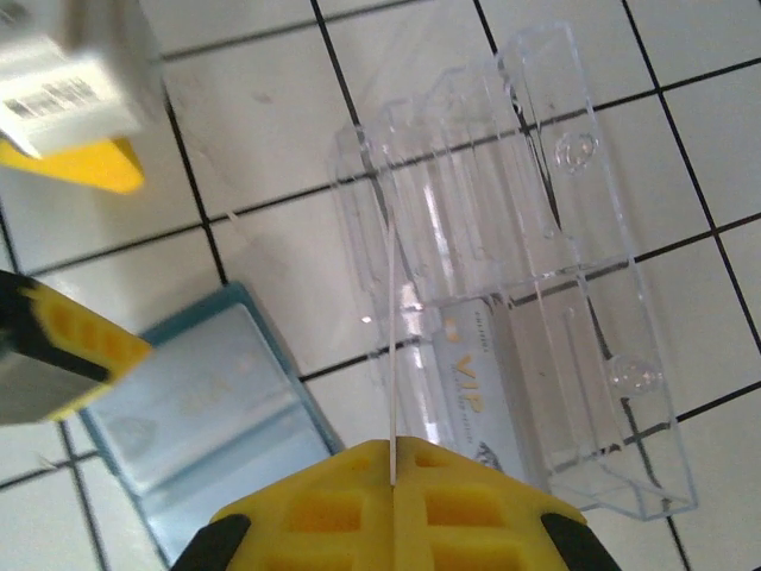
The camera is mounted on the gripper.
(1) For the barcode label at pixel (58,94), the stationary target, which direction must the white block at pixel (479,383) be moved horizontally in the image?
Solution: Left.
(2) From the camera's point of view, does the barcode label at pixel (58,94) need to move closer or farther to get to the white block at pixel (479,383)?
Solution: Farther.
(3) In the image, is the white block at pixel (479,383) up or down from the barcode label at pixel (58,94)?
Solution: Down.
